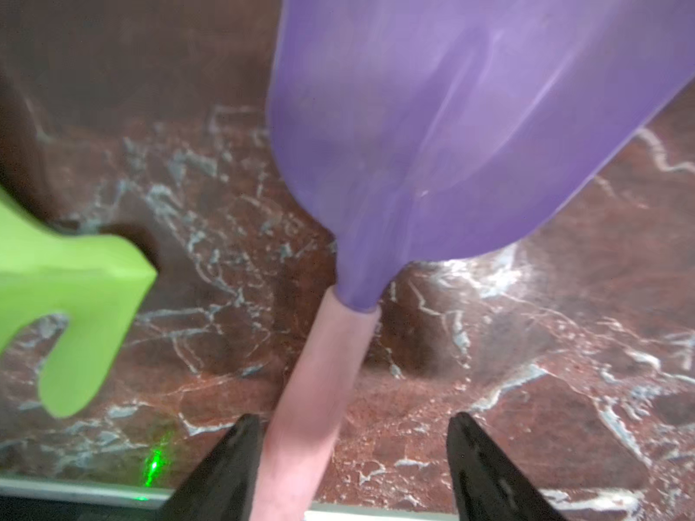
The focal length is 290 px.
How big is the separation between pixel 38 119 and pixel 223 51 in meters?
0.053

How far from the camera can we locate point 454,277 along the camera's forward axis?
100 millimetres

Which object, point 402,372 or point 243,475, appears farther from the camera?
point 402,372

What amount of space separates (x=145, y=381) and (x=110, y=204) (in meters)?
0.067

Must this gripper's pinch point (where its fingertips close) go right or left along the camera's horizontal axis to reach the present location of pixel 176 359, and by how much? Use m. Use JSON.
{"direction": "left", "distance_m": 0.067}

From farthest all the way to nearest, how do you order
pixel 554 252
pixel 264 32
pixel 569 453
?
pixel 569 453 > pixel 554 252 > pixel 264 32

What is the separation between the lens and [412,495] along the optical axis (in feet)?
0.512

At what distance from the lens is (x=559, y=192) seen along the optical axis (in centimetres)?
8.6

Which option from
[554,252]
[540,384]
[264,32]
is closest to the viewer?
[264,32]

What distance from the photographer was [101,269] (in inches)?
3.68

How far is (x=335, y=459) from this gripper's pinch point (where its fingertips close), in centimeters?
6.9

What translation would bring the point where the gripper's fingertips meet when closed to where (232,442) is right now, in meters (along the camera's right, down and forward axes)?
(-0.032, -0.005, -0.018)

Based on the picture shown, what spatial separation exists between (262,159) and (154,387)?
98 mm

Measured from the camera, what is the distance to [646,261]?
0.310 feet

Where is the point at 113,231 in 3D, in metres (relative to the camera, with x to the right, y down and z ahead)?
(-0.071, -0.008, 0.091)

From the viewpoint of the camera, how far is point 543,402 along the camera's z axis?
0.126 meters

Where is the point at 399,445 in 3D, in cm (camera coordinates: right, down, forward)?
(2.5, 8.4, 14.1)

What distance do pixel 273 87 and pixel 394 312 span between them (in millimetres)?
76

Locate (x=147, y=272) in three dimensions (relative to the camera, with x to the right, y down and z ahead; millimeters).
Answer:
(-64, 4, 95)

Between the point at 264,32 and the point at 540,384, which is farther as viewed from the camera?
the point at 540,384

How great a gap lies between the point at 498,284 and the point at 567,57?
6.2 cm

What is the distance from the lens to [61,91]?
0.249ft

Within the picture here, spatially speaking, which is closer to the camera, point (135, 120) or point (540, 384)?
point (135, 120)

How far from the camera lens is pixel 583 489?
0.157m

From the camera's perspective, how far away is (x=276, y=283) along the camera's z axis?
9.9 cm

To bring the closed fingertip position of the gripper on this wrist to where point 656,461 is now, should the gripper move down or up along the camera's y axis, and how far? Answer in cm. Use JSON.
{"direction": "down", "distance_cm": 4.4}

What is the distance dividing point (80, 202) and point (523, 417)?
18.3 cm
